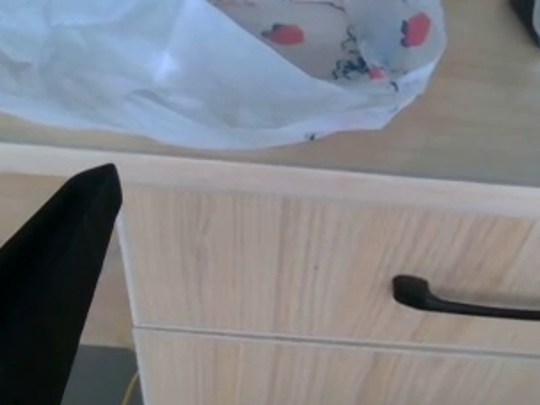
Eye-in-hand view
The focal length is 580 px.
Report the depth value at the drawer handle near (496, 302).

~34.7 centimetres

From the camera's point of view, which is nearer: the spot at pixel (443, 309) or the spot at pixel (462, 361)?

The spot at pixel (443, 309)

please estimate depth for the spot at pixel (503, 263)

~32.5 centimetres

